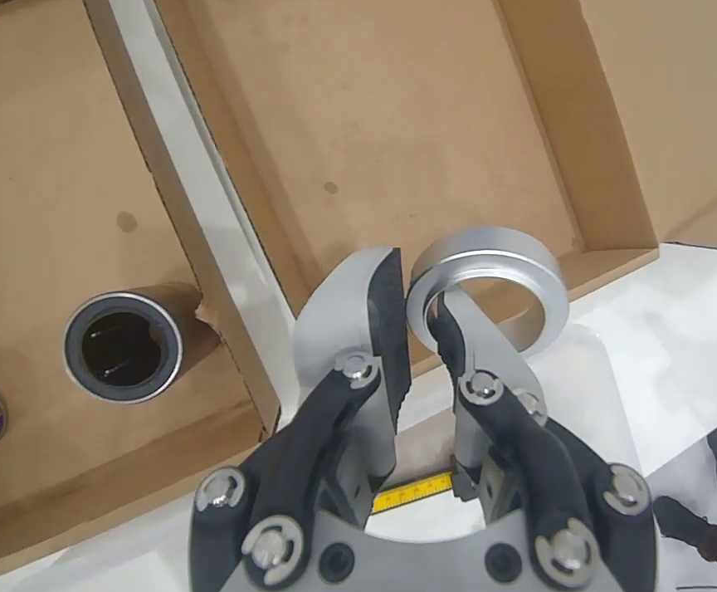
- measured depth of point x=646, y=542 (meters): 0.06
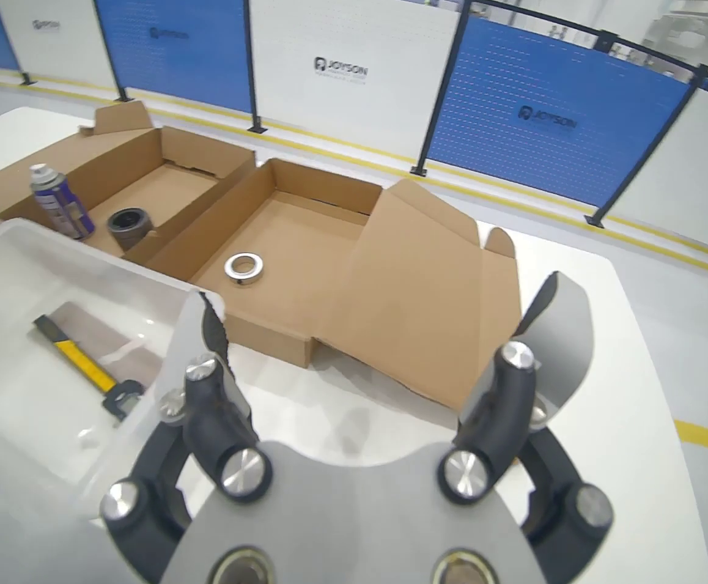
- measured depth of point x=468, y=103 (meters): 1.93
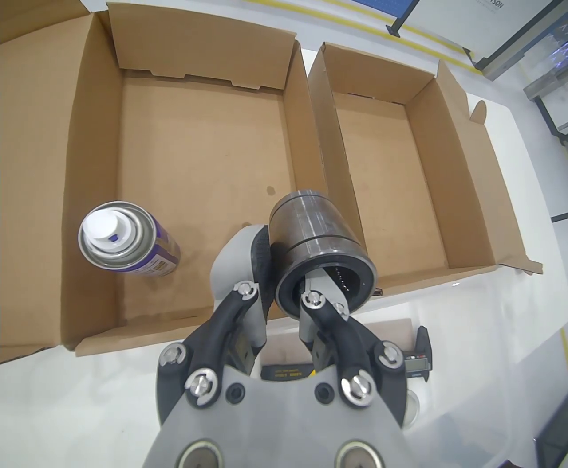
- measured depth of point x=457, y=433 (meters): 0.28
